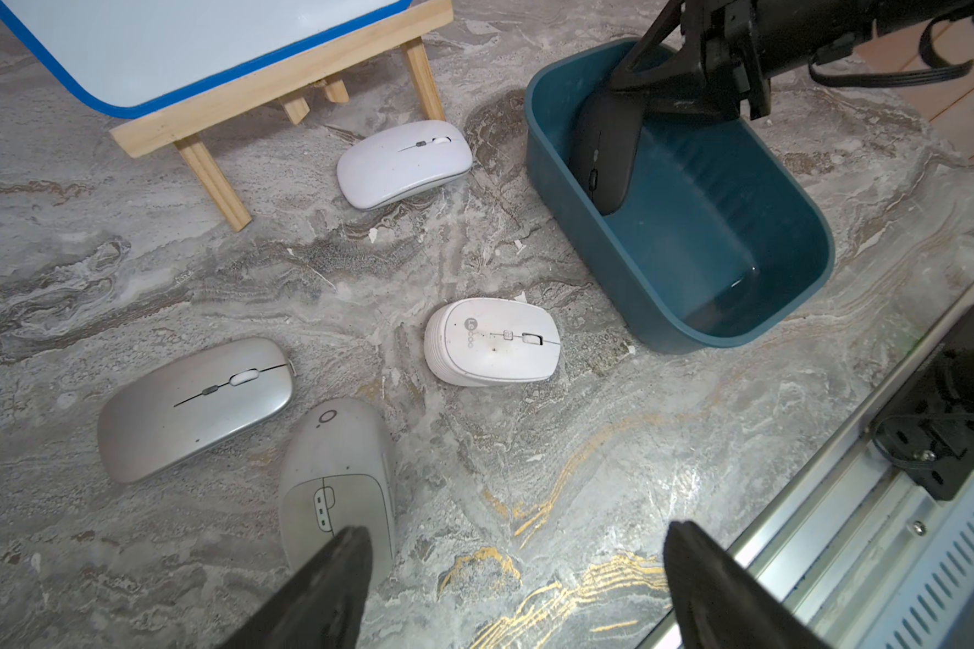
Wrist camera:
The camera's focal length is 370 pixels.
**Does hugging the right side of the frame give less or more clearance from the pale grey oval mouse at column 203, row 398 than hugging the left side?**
more

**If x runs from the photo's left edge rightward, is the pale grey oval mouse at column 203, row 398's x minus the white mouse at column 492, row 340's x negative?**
yes

